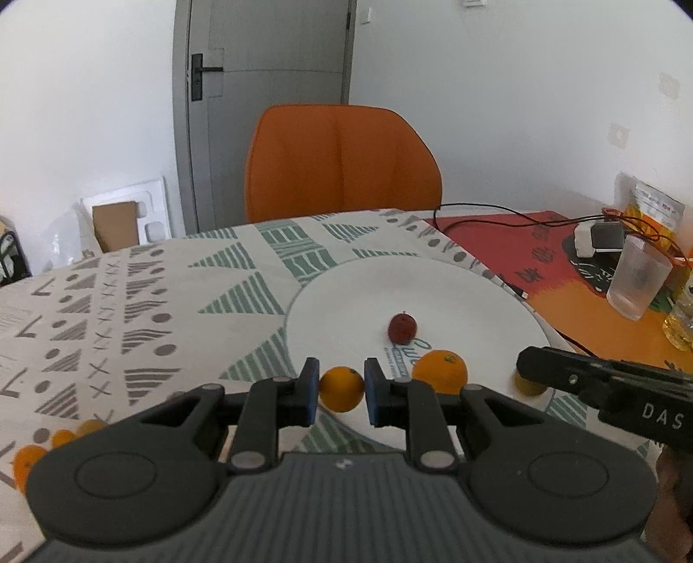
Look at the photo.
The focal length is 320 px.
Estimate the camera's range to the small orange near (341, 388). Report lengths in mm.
About 129 millimetres from the camera.
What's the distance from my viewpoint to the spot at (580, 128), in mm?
Close to 548 millimetres.
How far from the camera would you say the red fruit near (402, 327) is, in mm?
The depth is 249 millimetres.
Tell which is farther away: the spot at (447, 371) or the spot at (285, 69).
The spot at (285, 69) is the farther one.
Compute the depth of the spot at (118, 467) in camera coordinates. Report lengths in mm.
Maybe 47 millimetres.
